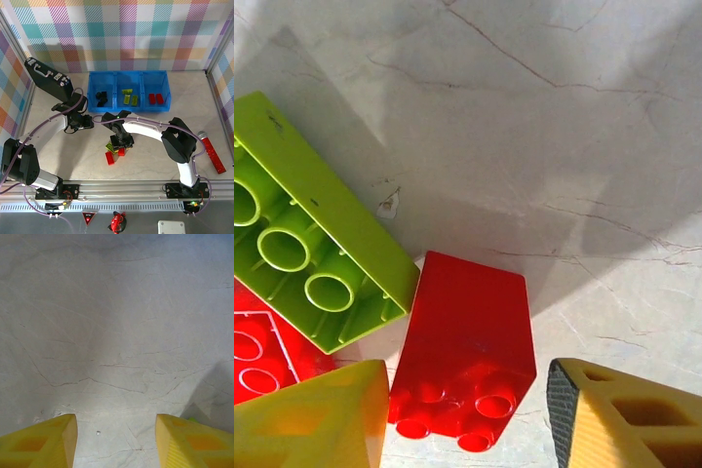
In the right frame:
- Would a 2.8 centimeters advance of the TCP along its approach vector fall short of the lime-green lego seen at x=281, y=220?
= no
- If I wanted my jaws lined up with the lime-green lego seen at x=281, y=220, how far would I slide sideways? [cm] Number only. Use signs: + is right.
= -4.5
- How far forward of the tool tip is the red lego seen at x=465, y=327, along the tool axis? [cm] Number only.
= 0.5
